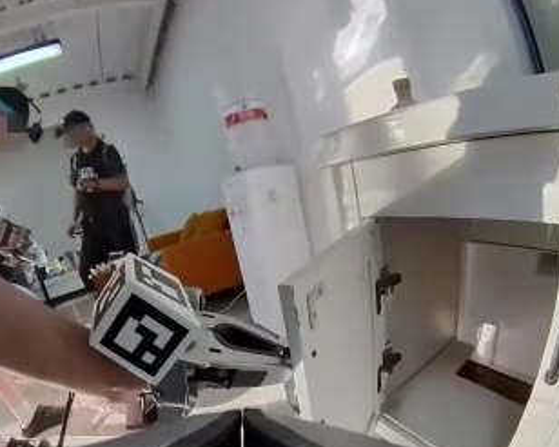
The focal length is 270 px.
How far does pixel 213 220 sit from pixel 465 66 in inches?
77.60

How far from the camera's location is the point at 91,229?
1.749 metres

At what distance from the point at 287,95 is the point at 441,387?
1313 mm

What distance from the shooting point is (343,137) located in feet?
1.334

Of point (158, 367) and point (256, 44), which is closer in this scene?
point (158, 367)

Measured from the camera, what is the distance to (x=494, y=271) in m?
0.670

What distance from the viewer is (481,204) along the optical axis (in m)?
0.296

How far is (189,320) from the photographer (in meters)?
0.180

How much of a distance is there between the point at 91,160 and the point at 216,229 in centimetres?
110.3

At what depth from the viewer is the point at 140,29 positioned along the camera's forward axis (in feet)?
9.091

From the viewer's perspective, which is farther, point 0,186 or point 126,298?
point 0,186

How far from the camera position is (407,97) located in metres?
0.443

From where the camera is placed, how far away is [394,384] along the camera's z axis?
1.810 feet

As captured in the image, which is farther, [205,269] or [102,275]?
[205,269]

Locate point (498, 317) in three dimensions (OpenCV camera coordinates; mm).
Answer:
(650, 246, 674)

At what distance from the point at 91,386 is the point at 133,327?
0.083 meters

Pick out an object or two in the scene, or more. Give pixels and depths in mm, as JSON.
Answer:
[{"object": "sink cabinet", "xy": [465, 324], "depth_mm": 732}]

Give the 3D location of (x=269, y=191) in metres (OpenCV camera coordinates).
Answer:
(-0.046, -0.150, 1.298)
